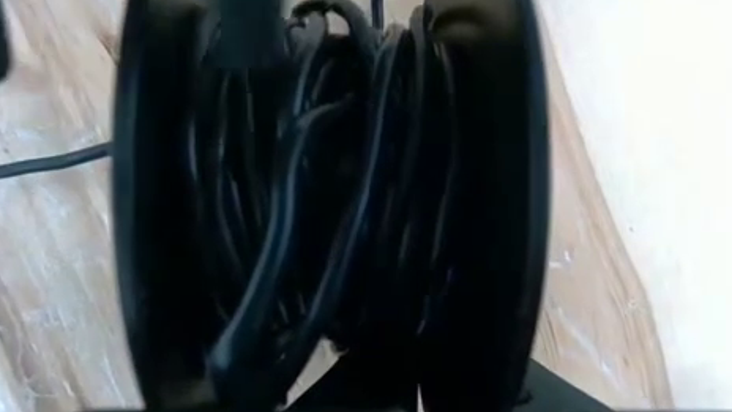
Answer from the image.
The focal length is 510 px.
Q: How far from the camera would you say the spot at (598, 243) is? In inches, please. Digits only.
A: 4.3
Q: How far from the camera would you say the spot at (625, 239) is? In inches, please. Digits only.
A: 4.4
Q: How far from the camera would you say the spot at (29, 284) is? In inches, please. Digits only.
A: 3.8
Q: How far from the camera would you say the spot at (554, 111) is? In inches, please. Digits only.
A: 4.3
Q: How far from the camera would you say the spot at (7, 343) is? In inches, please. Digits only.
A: 3.8
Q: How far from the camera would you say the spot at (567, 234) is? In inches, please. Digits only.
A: 4.3
